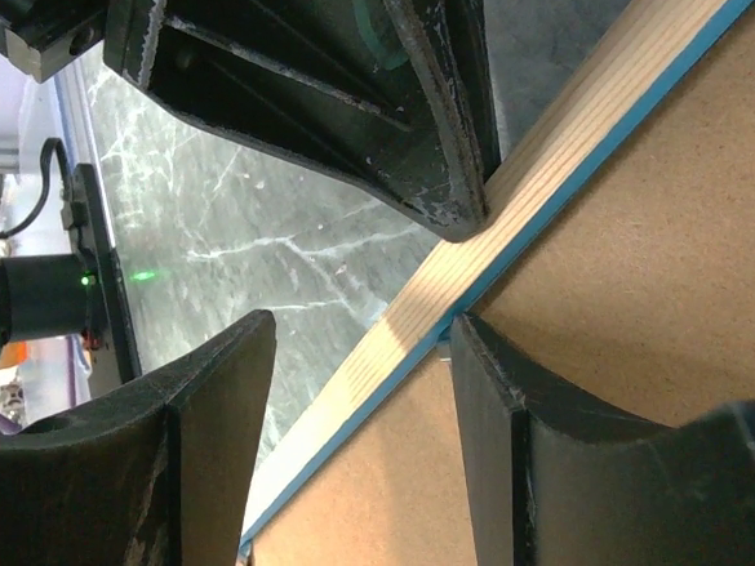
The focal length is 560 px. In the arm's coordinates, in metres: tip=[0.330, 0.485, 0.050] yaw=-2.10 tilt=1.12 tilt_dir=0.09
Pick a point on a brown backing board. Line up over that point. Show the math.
Brown backing board: at (713, 285)
Where the gripper would land: (413, 317)
Offset right in the image: about 0.075 m
Offset up in the image: about 0.015 m
Image right, in the arm's axes = (cos(yaw), sin(yaw)) = (cos(-2.10), sin(-2.10)) = (-0.505, -0.863)
Image up, in the arm's axes = (-sin(yaw), cos(yaw)) = (0.863, -0.505)
Move = offset right * image right + offset up * image up = 0.075 * (-0.505, -0.863) + 0.015 * (0.863, -0.505) = (-0.025, -0.072) m
Target = tip + move = (0.330, 0.485) + (-0.025, -0.072) = (0.305, 0.413) m
Distance to move = sqrt((-0.025)^2 + (-0.072)^2) = 0.076 m
Lined up already (within 0.02 m)? 0.076 >= 0.02, so no
